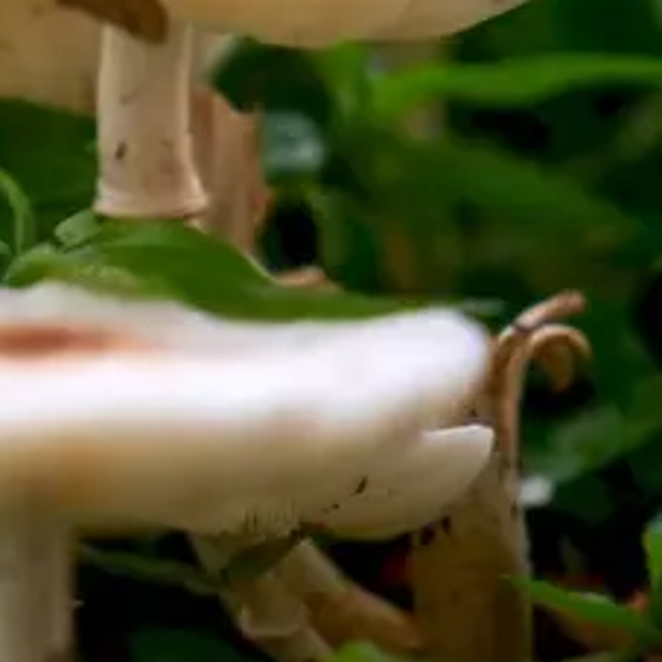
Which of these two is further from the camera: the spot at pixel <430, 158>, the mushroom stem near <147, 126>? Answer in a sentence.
Between the spot at pixel <430, 158> and the mushroom stem near <147, 126>, the object deeper in the scene is the spot at pixel <430, 158>.
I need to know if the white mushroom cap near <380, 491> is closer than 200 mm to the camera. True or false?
false
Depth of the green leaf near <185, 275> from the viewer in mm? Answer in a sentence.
The photo places the green leaf near <185, 275> at a depth of 360 mm.
